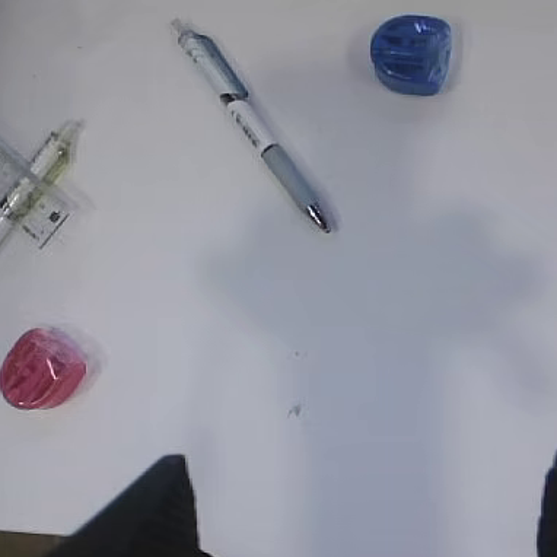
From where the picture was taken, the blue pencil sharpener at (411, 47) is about 371 millimeters away.
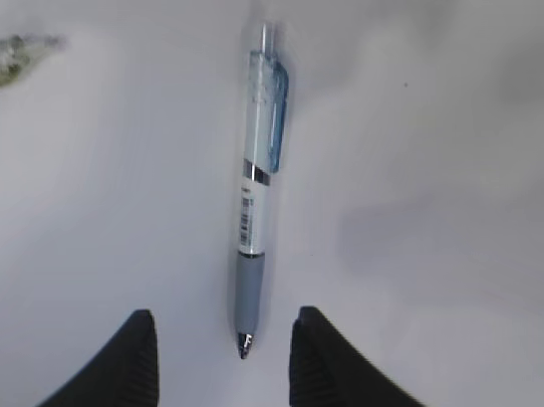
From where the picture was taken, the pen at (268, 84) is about 190 millimeters away.
